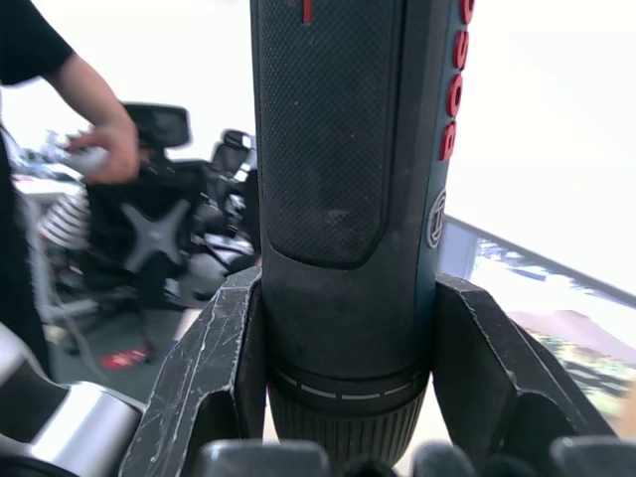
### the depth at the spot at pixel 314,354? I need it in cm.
approximately 7.5 cm

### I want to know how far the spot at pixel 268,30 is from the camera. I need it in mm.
approximately 60 mm

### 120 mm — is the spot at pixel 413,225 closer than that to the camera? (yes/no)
yes

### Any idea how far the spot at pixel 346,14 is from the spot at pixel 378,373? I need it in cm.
approximately 6.2 cm

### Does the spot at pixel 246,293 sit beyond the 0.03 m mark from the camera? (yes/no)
yes

